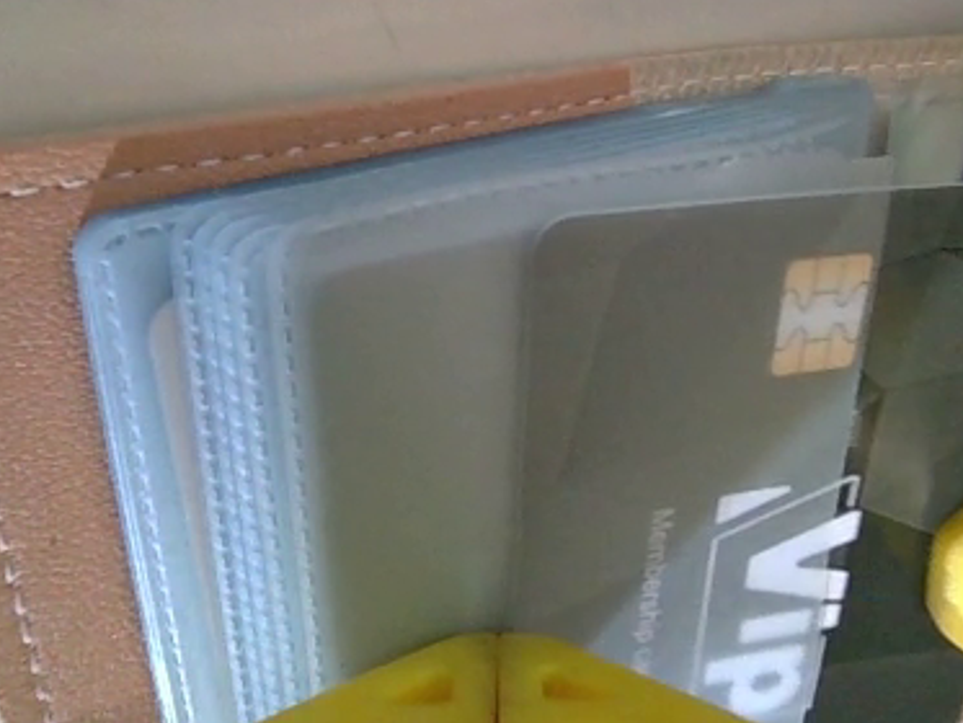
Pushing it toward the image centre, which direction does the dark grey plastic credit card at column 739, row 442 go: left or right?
left
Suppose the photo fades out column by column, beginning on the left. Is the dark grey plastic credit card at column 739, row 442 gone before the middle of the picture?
no
